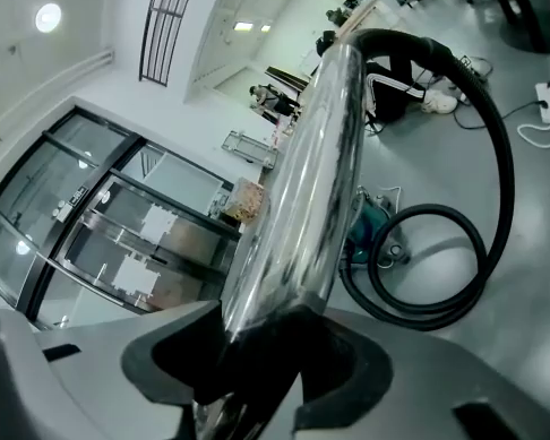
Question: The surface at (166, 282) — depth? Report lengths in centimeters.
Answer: 206.3

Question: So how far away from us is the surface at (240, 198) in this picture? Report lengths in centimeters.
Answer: 271.6

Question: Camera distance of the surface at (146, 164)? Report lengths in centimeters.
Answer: 255.3

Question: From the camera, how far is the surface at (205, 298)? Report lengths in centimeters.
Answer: 229.8

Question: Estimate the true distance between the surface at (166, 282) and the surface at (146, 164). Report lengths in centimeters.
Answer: 215.1

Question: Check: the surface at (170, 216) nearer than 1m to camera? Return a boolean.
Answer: False

